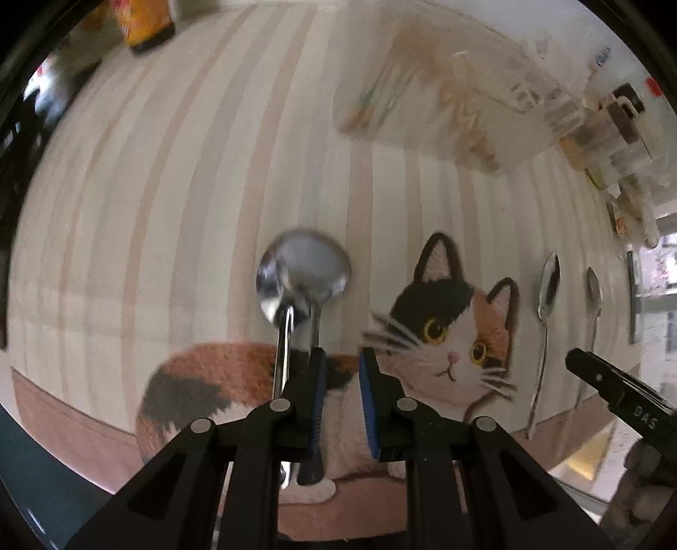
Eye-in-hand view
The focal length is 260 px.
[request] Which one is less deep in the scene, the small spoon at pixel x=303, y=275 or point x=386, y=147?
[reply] the small spoon at pixel x=303, y=275
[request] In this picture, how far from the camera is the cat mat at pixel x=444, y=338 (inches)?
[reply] about 5.9 in
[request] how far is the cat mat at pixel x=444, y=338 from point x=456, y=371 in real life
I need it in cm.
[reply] about 2.4 cm
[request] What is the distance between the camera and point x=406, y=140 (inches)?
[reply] about 6.3 in
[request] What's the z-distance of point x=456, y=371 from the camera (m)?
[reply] about 0.148 m
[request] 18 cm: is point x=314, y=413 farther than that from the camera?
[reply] no
